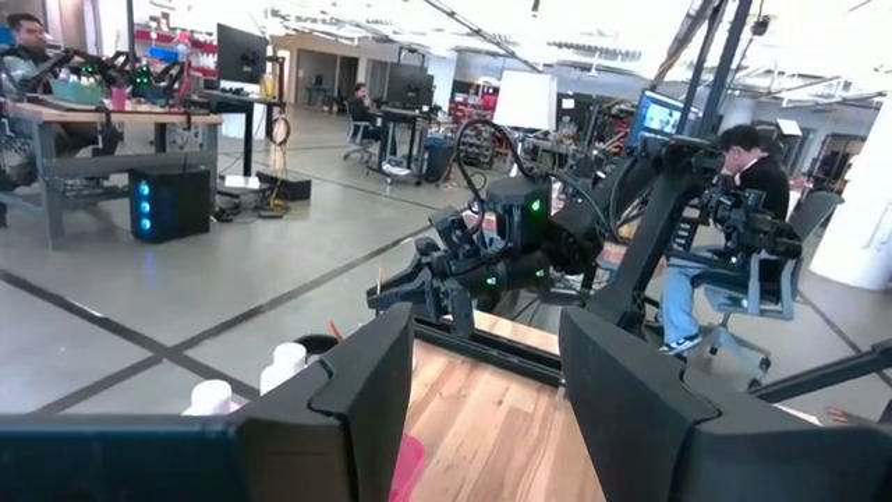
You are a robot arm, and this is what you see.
<question>Could you estimate how far the white cap at pixel (289,354) is from the fingertips of the gripper?</question>
<answer>13.9 in</answer>
